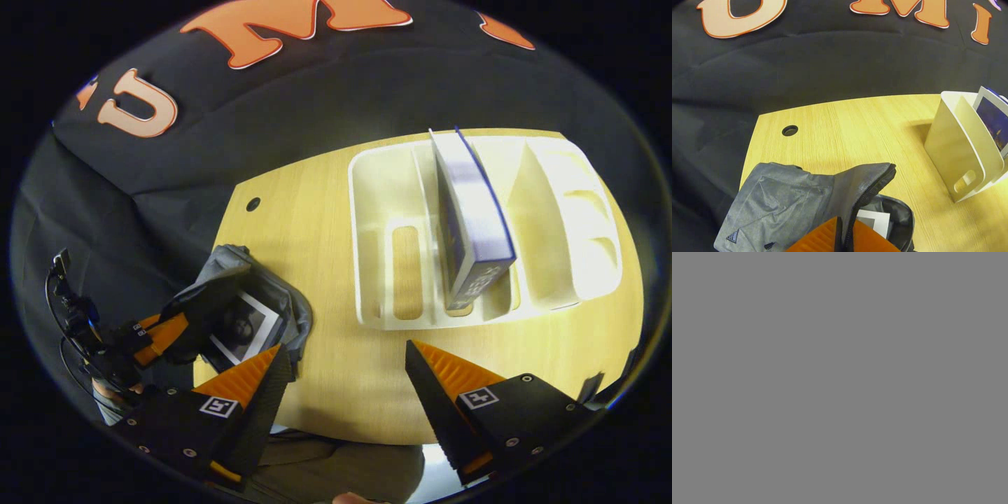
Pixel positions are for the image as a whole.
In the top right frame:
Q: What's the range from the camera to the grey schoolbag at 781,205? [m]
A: 0.289 m
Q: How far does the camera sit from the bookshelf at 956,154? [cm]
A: 32.6 cm
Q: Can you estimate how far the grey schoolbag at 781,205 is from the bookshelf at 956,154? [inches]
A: 16.9 in
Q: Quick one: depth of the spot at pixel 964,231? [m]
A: 0.242 m
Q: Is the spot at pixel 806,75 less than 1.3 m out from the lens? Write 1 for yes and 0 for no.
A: 1
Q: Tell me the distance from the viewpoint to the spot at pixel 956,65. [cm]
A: 59.0 cm
